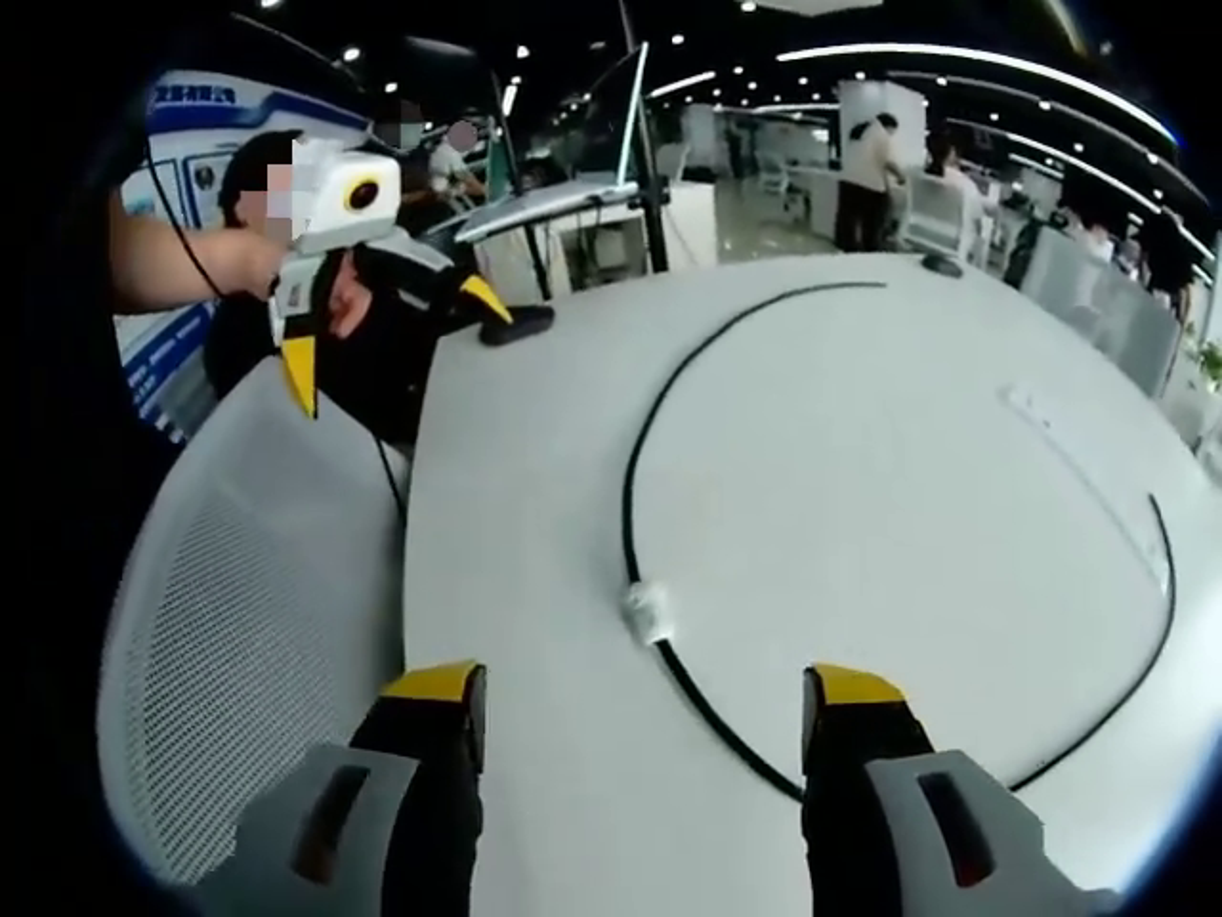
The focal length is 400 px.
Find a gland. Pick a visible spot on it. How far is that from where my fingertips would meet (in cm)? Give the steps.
Where the fingertips would meet: pixel (640, 658), depth ≈ 12.5 cm
Gland: pixel (648, 612), depth ≈ 19.1 cm
Forward = object depth − fingertip depth = 19.1 − 12.5 = 6.6 cm
Right of the fingertips ≈ 0.6 cm
Down from the fingertips ≈ 0.7 cm
Straight-line distance = √(forward² + right² + down²) = √(6.6² + 0.6² + 0.7²) = 6.7 cm
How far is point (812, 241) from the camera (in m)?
3.005
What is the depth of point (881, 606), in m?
0.184
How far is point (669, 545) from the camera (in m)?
0.235
